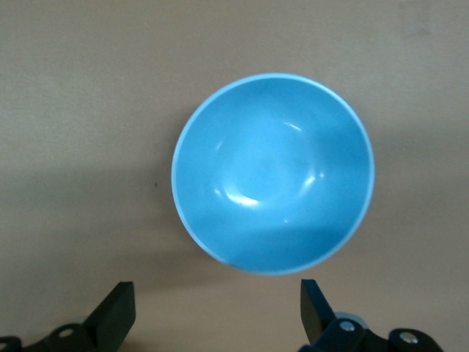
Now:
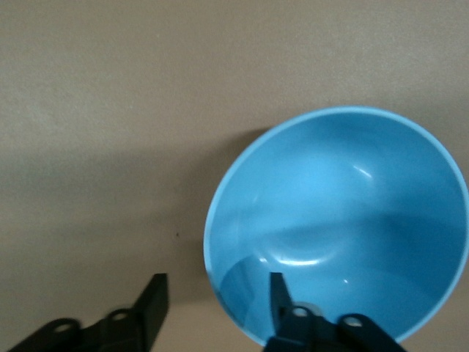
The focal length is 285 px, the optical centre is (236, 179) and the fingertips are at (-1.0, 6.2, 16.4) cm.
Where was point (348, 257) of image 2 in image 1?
[288, 197]
